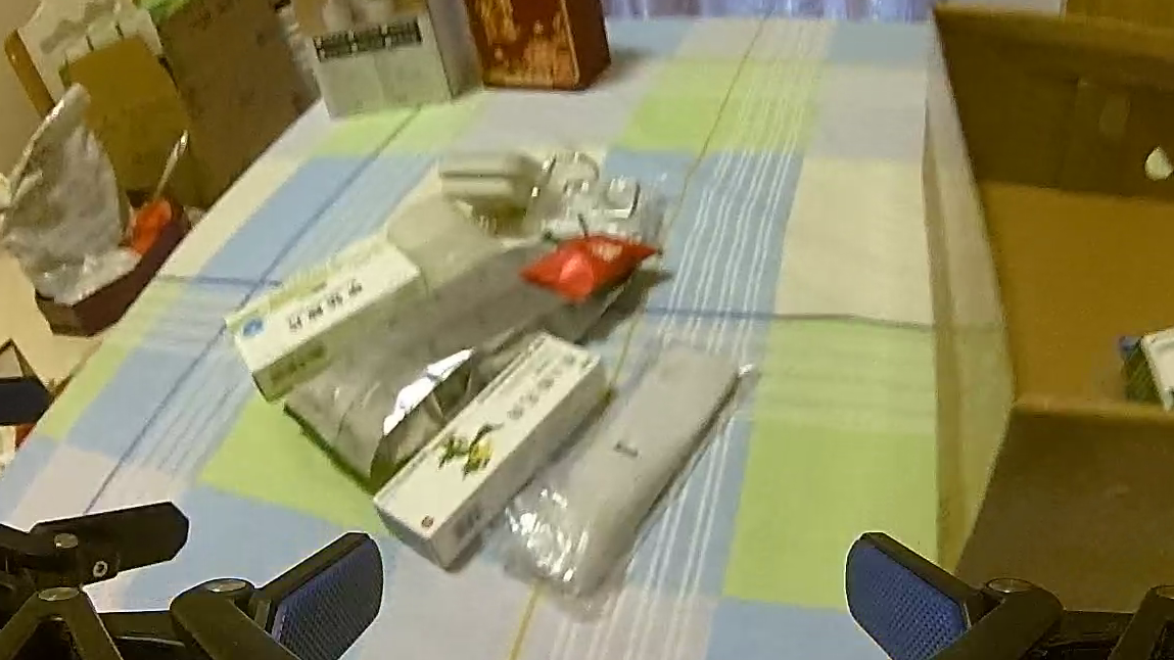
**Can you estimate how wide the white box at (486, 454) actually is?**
4.4 centimeters

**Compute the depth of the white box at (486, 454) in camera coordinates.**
33.2 centimeters

